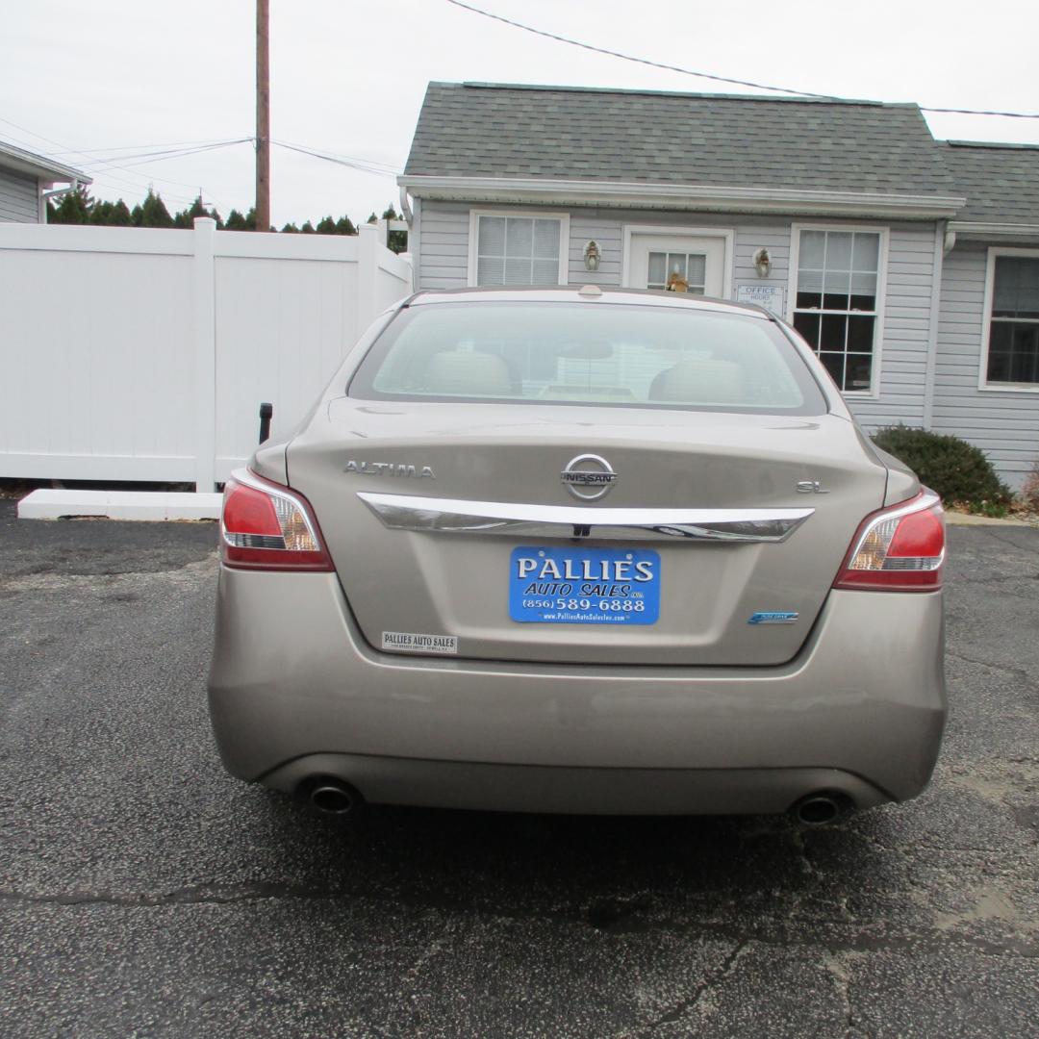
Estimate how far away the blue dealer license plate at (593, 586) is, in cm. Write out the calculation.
Edge pixels: (508, 585), (660, 588)
Physical size ≈ 32.0 cm
Size in pixels = √((660 - 508)² + (588 - 585)²) = 152 px
Focal length ≈ 1070 px
Depth = focal length × physical size / size in pixels = 1070 × 32.0 / 152 = 225.3 cm
